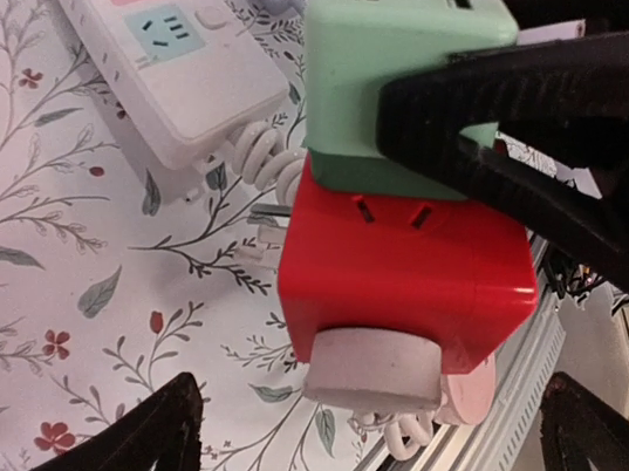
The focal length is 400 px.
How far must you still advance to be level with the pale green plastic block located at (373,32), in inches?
About 0.3 in
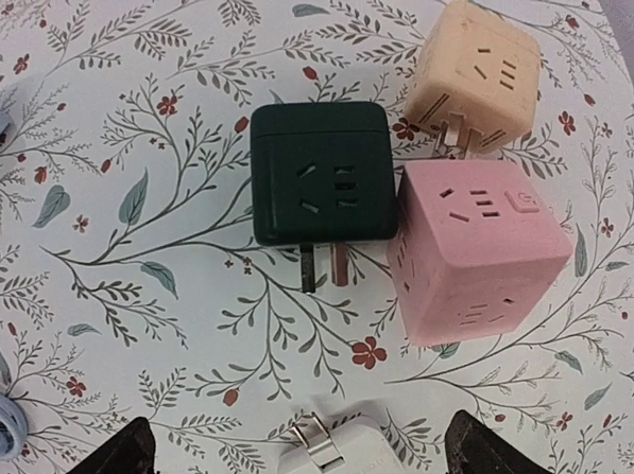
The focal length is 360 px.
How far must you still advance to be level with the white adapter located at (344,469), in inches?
About 1.8 in
